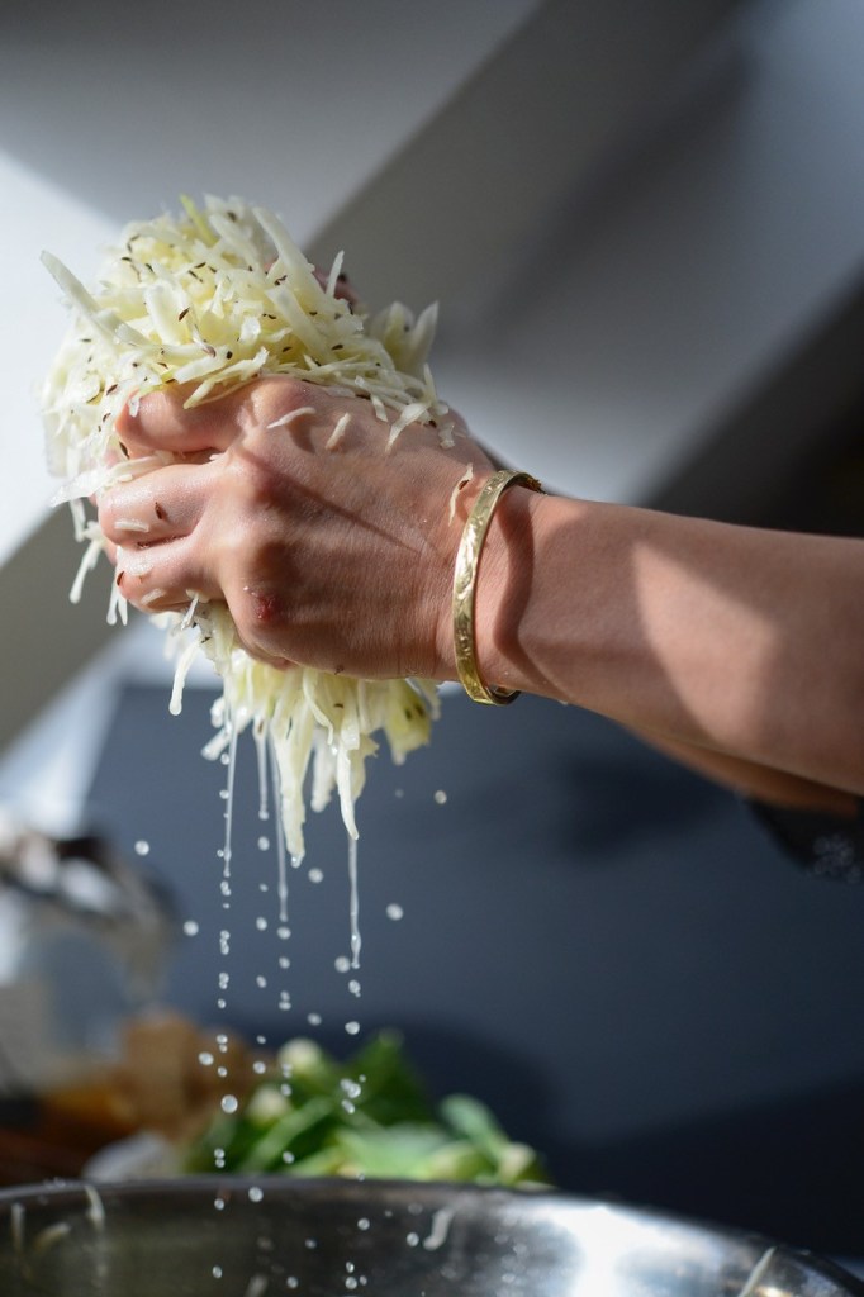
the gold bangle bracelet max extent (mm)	63
